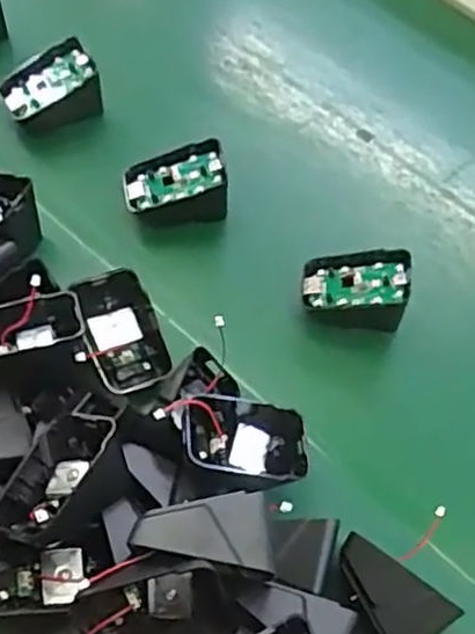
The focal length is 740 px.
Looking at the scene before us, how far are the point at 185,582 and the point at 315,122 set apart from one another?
398 mm

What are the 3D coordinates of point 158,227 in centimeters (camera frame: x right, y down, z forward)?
(-5.3, -5.6, 53.8)

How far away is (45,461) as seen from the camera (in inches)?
14.94

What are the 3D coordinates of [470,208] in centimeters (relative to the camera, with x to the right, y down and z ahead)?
(17.5, -7.7, 56.9)

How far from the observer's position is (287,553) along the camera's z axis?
35.2cm

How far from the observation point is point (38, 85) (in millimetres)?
591

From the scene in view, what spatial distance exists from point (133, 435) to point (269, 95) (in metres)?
0.333

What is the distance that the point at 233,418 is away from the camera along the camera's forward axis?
0.400m

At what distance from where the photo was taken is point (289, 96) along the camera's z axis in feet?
2.049

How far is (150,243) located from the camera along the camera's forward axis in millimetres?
540

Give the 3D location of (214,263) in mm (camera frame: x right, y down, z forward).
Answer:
(-14, -32, 533)

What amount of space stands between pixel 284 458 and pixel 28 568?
0.468 ft

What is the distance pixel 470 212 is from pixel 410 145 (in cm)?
7.1

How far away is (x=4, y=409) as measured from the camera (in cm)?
41.7

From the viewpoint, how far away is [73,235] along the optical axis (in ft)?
1.786

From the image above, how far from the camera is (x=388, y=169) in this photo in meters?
0.587
